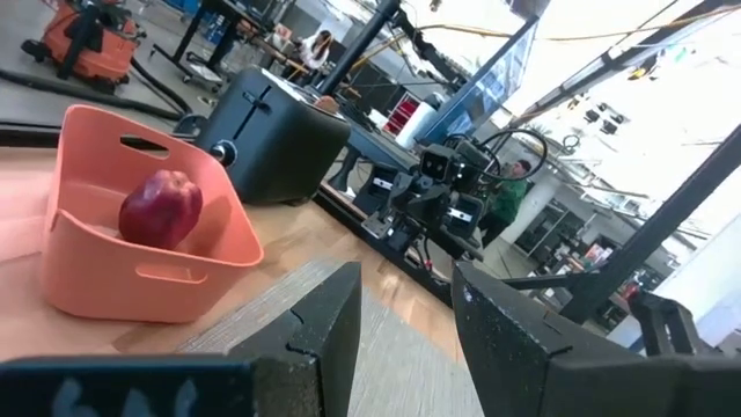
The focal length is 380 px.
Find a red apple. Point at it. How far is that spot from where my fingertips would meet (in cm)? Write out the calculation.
Where the fingertips would meet: pixel (408, 277), depth: about 11.0 cm
Red apple: pixel (160, 209), depth: about 32.0 cm
Forward = object depth - fingertip depth = 32.0 - 11.0 = 21.0 cm
Right of the fingertips: about -19.3 cm
Down from the fingertips: about -2.2 cm
Distance = sqrt(forward^2 + right^2 + down^2) = sqrt(21.0^2 + (-19.3)^2 + (-2.2)^2) = 28.6 cm
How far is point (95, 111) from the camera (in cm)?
34.0
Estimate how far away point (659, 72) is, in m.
3.706
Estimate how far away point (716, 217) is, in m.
3.225
